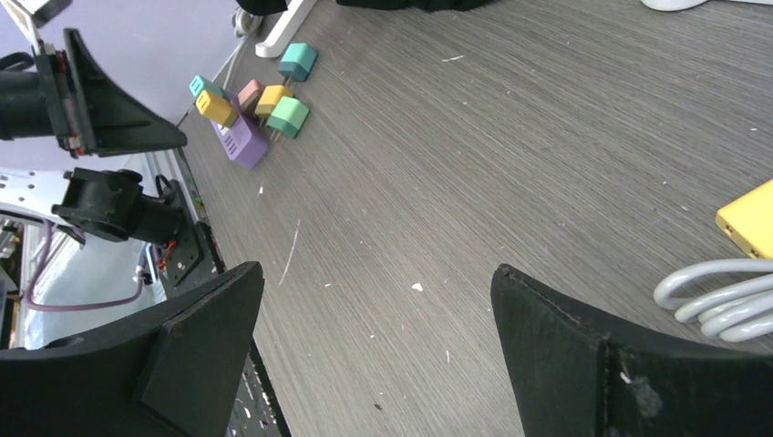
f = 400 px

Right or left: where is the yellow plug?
right
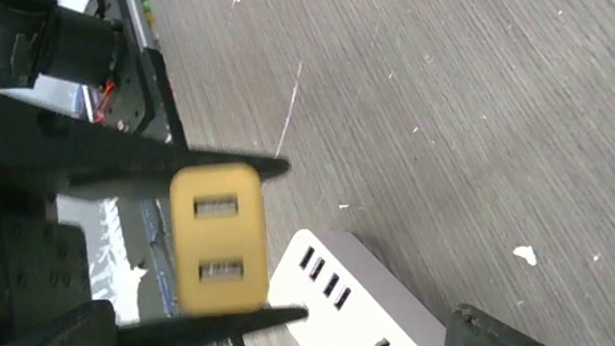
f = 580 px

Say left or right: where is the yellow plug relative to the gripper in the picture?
left
